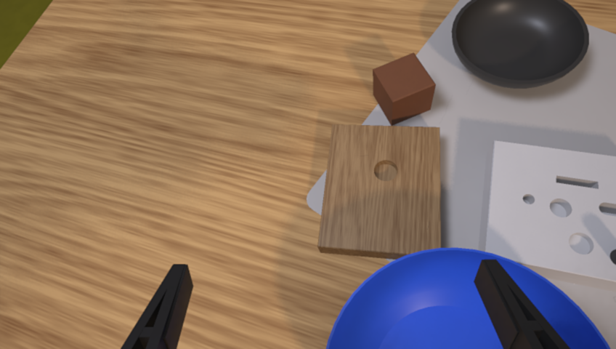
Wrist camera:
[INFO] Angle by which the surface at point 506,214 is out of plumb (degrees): 90
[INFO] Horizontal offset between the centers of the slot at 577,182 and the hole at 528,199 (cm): 3.0
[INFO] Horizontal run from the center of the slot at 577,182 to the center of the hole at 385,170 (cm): 11.1
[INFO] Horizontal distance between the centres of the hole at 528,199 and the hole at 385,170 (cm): 8.5
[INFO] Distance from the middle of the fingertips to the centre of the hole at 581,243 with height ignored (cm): 13.2
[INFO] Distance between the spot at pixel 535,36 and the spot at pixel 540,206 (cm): 14.6
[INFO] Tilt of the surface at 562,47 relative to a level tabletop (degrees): 43
